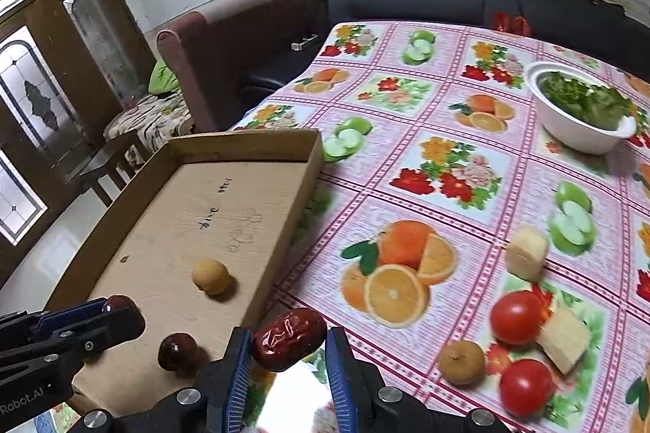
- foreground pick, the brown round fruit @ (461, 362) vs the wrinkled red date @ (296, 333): wrinkled red date
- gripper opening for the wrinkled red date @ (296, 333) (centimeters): 1.9
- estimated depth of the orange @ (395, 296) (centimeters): 20.2
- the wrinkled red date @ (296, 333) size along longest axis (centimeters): 3.1
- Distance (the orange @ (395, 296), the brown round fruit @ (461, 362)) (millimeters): 69
